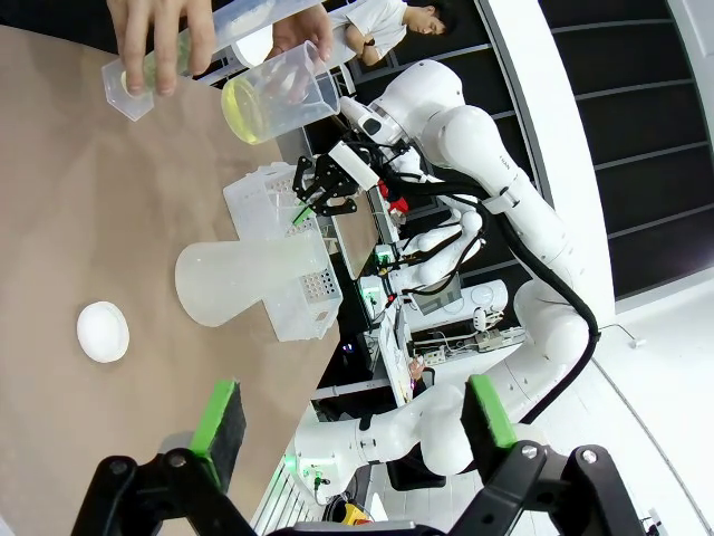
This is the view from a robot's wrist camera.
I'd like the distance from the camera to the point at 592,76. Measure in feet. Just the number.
12
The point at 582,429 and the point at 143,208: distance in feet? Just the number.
12
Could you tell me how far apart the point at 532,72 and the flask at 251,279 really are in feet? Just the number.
14
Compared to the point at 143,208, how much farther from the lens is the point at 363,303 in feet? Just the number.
5
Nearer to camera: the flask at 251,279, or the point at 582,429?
flask at 251,279
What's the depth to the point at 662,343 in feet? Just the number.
11
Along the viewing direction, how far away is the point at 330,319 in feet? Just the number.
2
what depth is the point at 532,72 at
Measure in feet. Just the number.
12
